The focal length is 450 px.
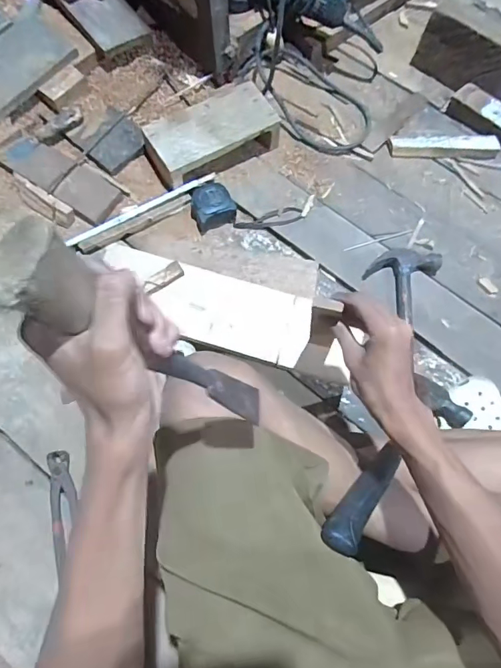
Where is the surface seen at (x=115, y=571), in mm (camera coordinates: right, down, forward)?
(-88, 155, 291)

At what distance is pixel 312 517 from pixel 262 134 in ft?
2.16

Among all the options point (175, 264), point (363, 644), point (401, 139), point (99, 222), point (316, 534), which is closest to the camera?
point (363, 644)

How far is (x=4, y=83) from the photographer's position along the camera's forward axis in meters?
0.76

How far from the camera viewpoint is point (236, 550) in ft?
1.38

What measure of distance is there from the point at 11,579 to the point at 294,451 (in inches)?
17.35

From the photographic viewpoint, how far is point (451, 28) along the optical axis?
31.99 inches

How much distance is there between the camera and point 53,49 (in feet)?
2.60

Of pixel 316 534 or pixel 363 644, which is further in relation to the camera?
pixel 316 534

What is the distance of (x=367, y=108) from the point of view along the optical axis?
857 mm

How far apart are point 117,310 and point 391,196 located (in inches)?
27.28

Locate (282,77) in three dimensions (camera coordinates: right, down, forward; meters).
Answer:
(0.063, -0.497, 0.865)

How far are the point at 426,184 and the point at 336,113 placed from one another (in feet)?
0.72

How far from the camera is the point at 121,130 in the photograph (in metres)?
0.79

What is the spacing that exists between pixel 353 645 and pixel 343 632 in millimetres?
12

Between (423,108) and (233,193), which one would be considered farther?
(423,108)

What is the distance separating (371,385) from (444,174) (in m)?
0.56

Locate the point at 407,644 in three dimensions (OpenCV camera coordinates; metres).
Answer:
(0.144, 0.285, 0.408)

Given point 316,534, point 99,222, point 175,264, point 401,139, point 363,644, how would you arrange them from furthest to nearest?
point 401,139, point 99,222, point 175,264, point 316,534, point 363,644

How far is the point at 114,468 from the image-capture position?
27.4cm

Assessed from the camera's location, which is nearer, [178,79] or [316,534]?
[316,534]

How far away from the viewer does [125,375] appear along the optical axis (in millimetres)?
254

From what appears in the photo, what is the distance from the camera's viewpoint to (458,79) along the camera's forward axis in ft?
2.79
